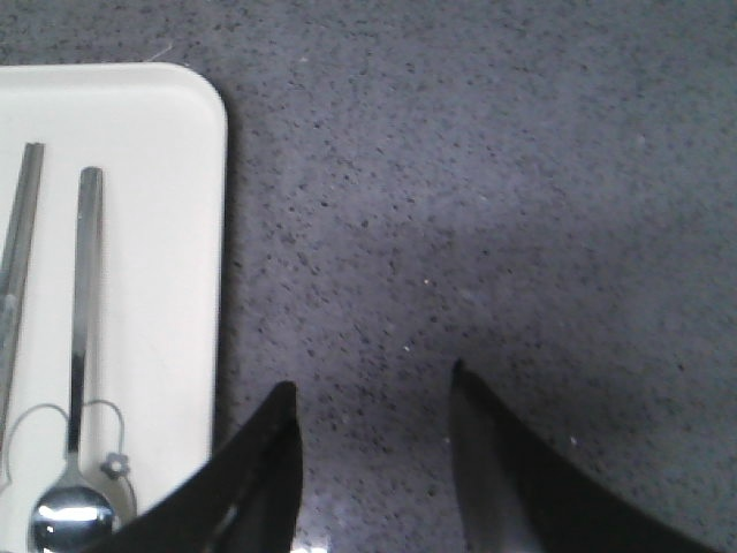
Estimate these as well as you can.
What move do the gripper fingers need, in their own frame, to reach the silver spoon? [millimetres]
=> Move the gripper 119 mm left, 102 mm down and 78 mm forward.
wrist cam: the tray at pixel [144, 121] above or below the jaws' center line, how far
[millimetres]
=> Move 38 mm up.
Lateral offset, tool tip to the tray? [millimetres]
=> From here, 111 mm left.
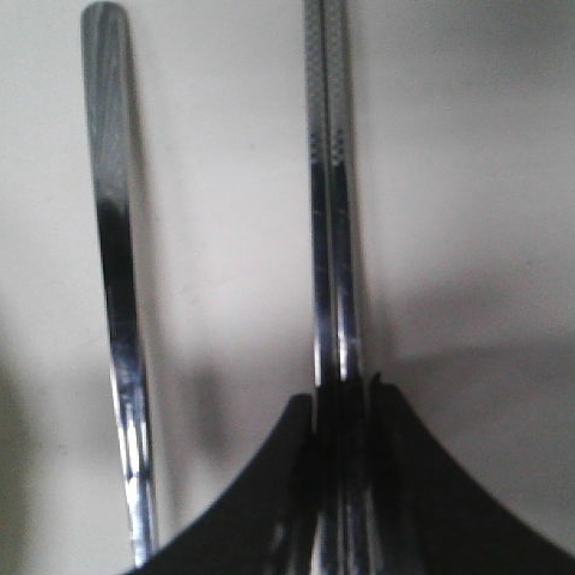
What move do the gripper fingers need, in their own frame, to reach the slim silver metal fork at pixel [104, 23]? [millimetres]
=> Move the gripper 52 mm left, 76 mm up and 38 mm forward.
